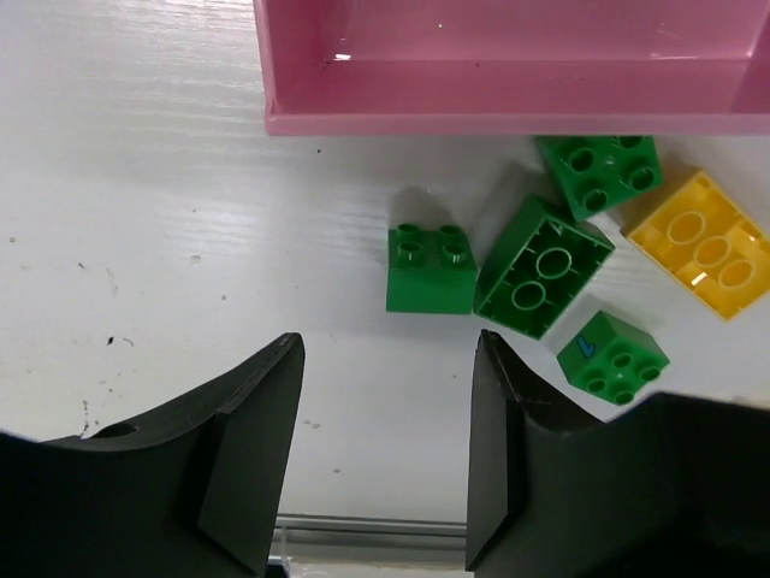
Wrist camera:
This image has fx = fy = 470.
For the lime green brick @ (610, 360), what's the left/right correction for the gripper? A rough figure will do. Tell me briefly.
101 millimeters right, roughly.

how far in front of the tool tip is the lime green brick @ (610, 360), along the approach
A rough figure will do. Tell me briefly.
23 millimeters in the pointing direction.

